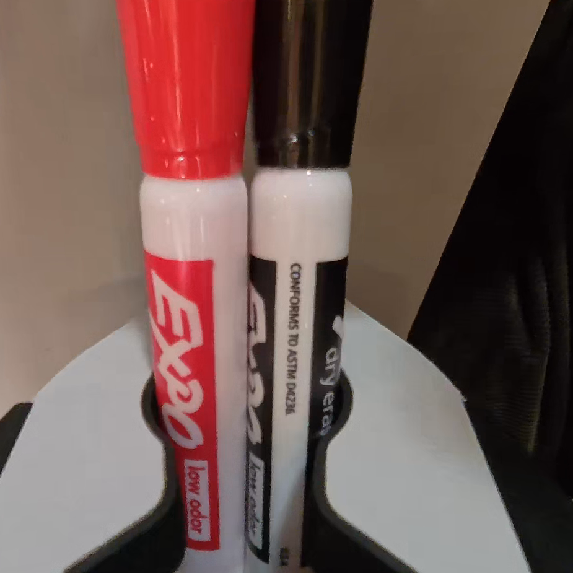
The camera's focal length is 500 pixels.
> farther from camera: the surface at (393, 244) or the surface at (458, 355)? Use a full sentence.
Measured from the camera, the farther of the surface at (393, 244) and the surface at (458, 355) is the surface at (458, 355).
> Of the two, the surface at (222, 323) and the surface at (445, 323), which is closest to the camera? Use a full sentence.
The nearer to the camera, of the surface at (222, 323) and the surface at (445, 323), is the surface at (222, 323).
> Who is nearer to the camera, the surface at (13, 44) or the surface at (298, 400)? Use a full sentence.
Measured from the camera, the closer of the surface at (13, 44) and the surface at (298, 400) is the surface at (298, 400).
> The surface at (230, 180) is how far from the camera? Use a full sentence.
The surface at (230, 180) sits 7.8 cm from the camera.
